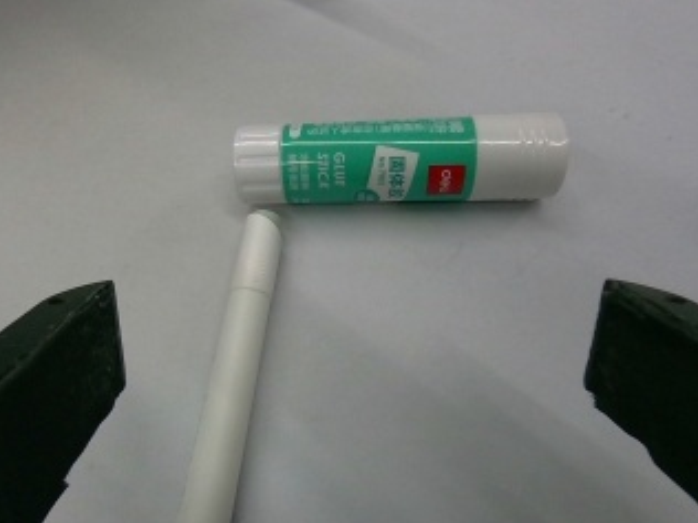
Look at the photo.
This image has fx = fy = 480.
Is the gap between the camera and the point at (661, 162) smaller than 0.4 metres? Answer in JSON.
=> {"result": true}
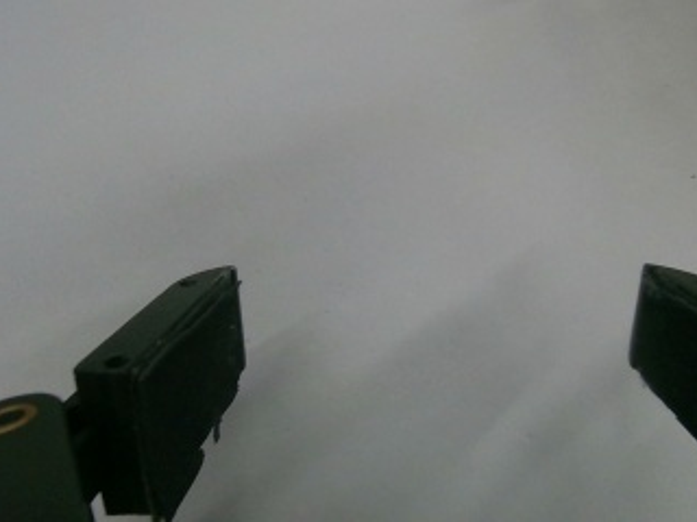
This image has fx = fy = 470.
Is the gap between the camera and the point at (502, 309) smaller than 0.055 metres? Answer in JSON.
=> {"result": false}
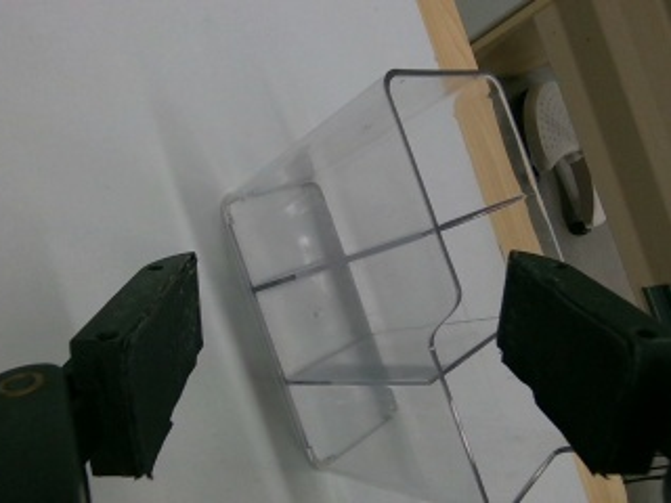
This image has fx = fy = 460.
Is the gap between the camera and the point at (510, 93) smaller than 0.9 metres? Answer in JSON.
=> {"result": false}
